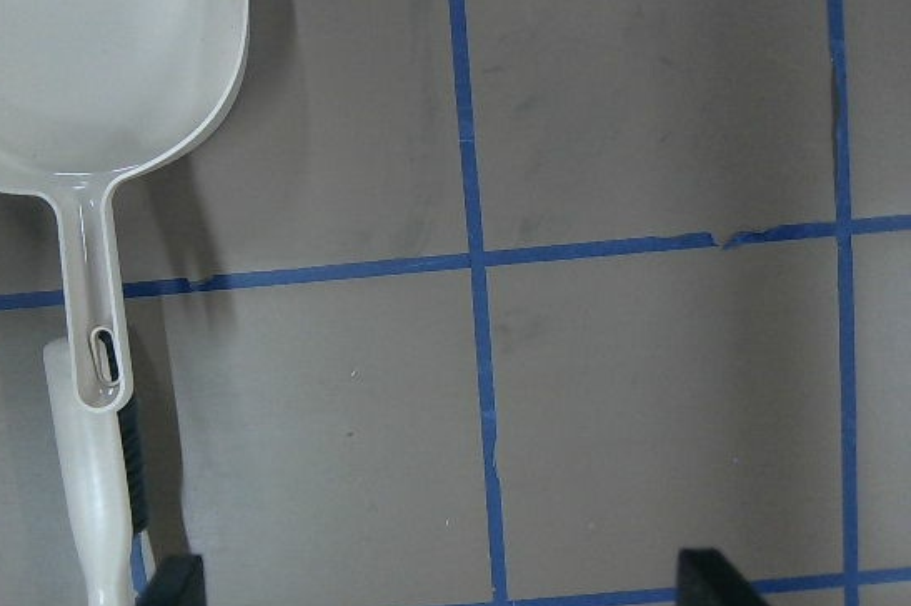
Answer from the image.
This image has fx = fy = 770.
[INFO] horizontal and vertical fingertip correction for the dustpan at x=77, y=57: Left by 207 millimeters and up by 172 millimeters.
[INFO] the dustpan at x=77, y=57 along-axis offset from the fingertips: 346 millimeters.
